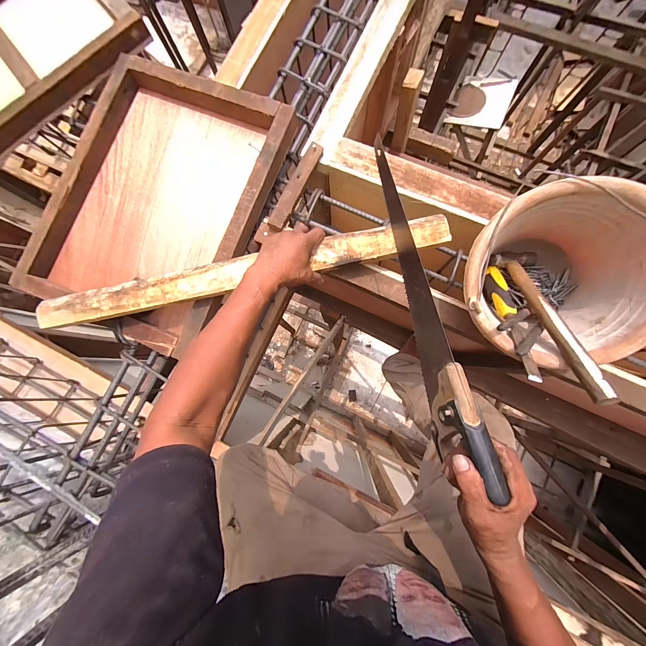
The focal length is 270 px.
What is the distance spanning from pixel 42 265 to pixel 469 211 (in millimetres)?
858

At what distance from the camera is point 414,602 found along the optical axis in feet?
0.844

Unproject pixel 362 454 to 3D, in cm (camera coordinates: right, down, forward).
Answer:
(31.9, 107.8, 223.2)

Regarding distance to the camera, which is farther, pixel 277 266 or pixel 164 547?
pixel 277 266

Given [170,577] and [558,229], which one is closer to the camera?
[170,577]

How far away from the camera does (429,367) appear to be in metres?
0.388

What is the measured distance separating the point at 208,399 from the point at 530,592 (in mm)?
401

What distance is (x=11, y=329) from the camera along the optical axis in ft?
2.992

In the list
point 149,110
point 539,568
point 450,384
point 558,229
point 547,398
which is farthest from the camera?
point 539,568

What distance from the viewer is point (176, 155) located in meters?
0.584

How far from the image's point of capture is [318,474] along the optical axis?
32.66 inches

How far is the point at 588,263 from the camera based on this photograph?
44.6 cm

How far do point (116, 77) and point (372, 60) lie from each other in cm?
53.8

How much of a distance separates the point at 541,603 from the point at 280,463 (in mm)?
454

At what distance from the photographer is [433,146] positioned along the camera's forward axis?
972 millimetres

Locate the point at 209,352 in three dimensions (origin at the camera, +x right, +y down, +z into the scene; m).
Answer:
(-0.136, 0.035, 0.326)

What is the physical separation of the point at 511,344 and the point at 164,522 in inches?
18.19

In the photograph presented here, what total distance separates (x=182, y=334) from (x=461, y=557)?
0.591 metres

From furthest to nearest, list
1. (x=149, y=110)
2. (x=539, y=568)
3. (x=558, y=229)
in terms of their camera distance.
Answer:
(x=539, y=568)
(x=149, y=110)
(x=558, y=229)

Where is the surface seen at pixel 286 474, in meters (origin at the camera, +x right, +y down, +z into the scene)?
(-0.079, 0.331, 0.594)

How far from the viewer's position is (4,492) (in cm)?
53.6

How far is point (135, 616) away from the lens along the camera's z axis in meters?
0.155

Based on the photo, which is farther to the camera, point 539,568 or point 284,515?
point 539,568
